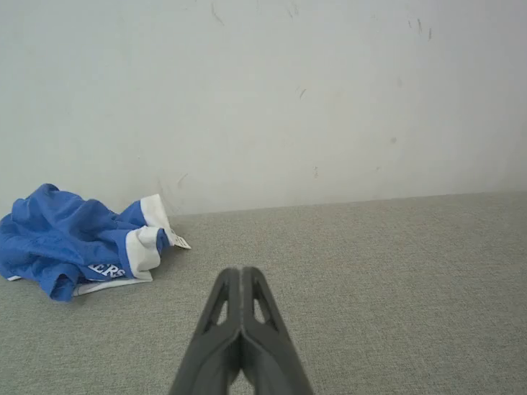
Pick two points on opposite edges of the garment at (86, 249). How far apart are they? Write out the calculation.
Physical span: about 9.1 cm
Endpoints: (82, 294), (91, 199)
Span in pixels = sqrt((91 - 82)^2 + (294 - 199)^2) = 95 px
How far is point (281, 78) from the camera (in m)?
0.519
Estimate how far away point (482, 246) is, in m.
0.362
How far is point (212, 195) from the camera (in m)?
0.620
